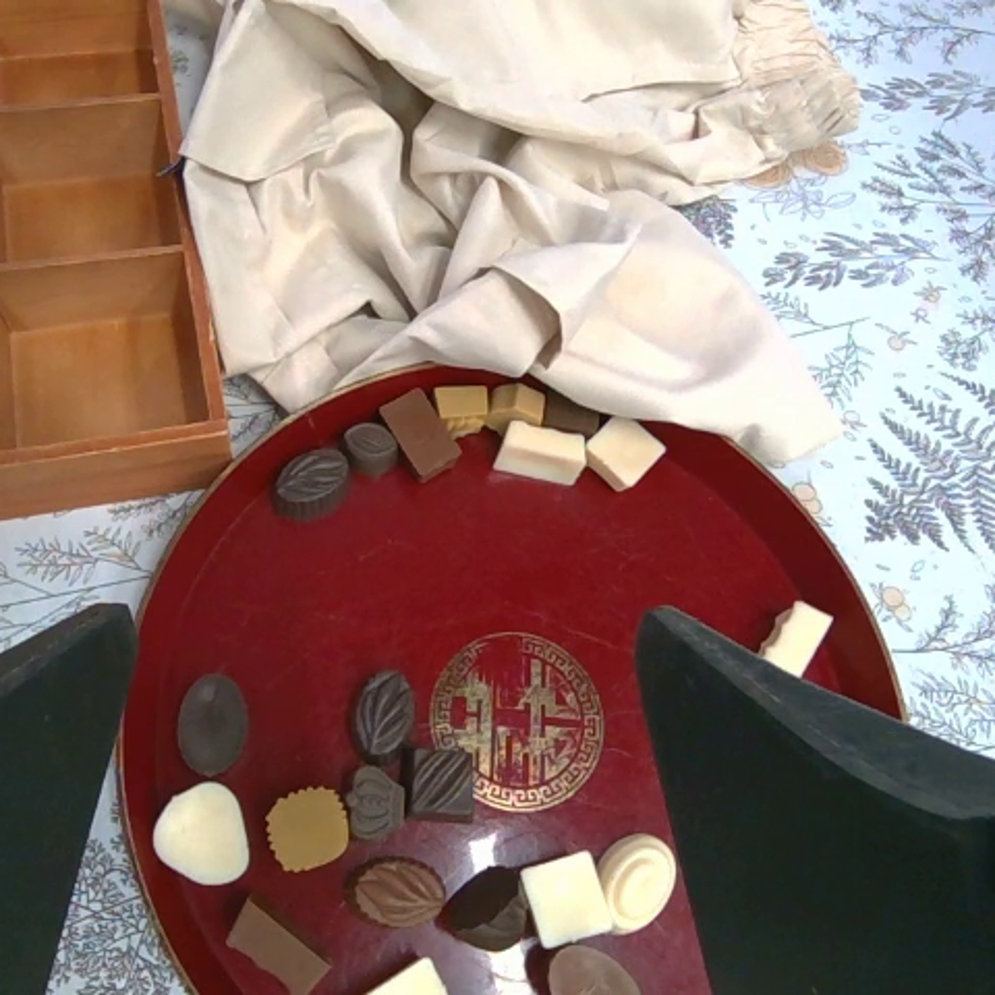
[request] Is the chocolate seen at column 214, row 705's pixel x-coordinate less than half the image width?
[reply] yes
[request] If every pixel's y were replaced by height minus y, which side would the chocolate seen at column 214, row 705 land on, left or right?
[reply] left
